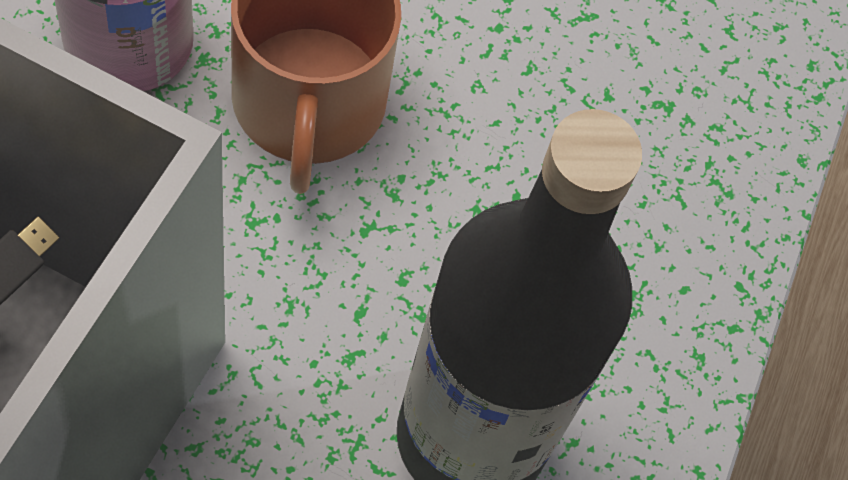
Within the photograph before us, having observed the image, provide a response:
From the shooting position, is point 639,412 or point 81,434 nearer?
point 81,434

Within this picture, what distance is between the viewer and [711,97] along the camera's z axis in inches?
35.01

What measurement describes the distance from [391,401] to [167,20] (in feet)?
0.719

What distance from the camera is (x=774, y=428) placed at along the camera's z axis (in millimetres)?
1609

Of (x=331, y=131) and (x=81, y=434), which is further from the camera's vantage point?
(x=331, y=131)

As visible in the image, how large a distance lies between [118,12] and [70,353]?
26.3 cm

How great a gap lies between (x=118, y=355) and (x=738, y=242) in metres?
0.371

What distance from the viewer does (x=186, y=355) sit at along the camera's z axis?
731 mm

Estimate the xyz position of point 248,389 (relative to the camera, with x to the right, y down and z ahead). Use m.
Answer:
(-0.086, 0.073, 0.791)

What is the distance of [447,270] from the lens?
2.031 feet

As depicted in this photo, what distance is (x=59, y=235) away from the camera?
2.479 ft

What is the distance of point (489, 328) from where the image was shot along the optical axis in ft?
1.971

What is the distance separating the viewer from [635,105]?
2.893 ft

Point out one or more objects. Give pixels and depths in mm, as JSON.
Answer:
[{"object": "mug", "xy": [312, 53], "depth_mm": 869}, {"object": "bottle", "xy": [524, 314], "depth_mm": 589}]

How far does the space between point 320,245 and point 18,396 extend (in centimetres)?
29.4

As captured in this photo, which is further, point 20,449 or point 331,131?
point 331,131

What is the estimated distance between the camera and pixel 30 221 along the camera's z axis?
75.9cm

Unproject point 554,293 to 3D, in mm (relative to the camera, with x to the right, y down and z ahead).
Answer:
(47, 19, 580)
